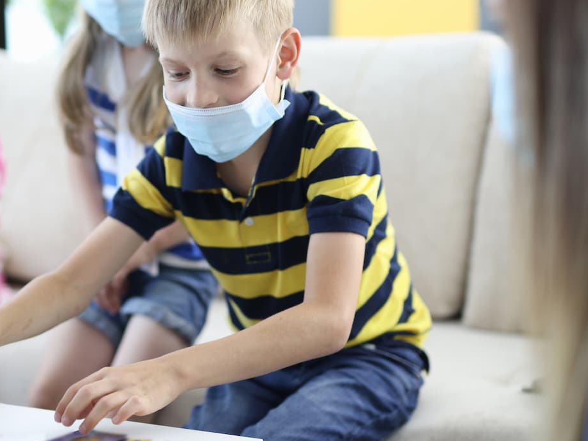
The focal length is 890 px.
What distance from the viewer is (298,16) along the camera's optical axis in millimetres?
3852

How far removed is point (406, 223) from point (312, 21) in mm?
2302

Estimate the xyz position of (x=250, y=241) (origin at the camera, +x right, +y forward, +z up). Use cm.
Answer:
(-6, 116, -3)

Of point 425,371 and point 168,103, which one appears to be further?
point 425,371

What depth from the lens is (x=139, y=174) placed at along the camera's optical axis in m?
1.21

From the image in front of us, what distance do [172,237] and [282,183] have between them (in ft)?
1.33

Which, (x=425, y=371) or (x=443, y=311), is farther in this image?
(x=443, y=311)

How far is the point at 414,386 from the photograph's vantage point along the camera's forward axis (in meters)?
1.22

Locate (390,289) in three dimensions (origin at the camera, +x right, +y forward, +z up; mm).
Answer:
(129, 1208, -92)

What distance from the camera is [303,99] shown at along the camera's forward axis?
3.87ft

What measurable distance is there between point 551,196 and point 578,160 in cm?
3

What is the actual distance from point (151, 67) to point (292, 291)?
1.65 feet

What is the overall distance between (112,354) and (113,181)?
0.31 metres

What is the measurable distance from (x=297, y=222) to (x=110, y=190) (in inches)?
21.7

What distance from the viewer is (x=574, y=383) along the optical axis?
55cm

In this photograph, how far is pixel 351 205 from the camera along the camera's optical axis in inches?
41.0

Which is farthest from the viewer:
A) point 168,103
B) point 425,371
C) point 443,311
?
point 443,311

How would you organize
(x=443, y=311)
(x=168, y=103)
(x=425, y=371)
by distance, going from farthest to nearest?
(x=443, y=311) > (x=425, y=371) > (x=168, y=103)

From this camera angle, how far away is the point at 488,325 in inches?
65.4

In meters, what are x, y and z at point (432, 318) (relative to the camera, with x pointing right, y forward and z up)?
(0.27, 1.73, -0.19)

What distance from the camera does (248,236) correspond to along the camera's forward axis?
3.79 ft

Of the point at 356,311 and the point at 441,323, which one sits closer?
the point at 356,311

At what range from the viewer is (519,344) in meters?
1.58
